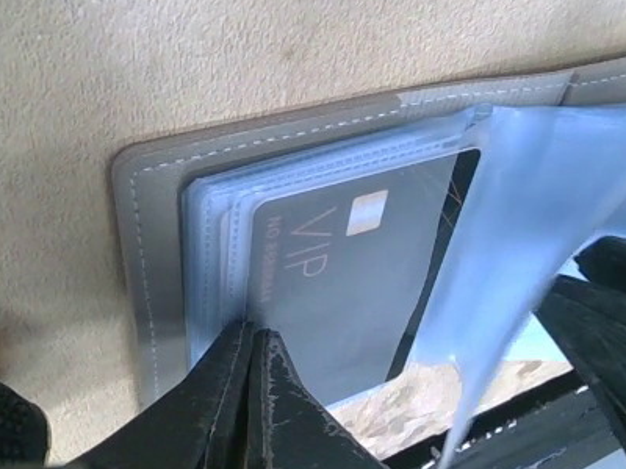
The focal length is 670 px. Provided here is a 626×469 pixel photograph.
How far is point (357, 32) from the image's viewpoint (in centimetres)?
12.1

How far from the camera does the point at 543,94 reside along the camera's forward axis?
0.150m

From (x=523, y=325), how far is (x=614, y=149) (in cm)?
5.4

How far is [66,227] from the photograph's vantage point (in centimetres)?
12.1

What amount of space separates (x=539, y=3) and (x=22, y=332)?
12.4cm

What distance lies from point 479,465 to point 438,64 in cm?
24.4

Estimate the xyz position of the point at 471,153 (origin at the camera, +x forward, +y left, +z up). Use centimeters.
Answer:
(14.6, -3.4, 1.7)

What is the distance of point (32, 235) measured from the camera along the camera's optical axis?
11.8 cm

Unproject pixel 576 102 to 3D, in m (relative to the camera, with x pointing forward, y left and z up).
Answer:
(0.155, -0.060, 0.030)

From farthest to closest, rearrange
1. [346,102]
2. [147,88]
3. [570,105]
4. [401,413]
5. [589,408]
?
[589,408] > [401,413] > [570,105] > [346,102] > [147,88]

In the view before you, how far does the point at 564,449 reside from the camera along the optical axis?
1.226ft

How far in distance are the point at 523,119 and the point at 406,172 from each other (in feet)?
0.104

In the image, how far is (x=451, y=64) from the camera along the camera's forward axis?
0.455 feet

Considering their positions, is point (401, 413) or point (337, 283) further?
point (401, 413)

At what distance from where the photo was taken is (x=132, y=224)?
0.406 ft

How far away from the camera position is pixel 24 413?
125 mm
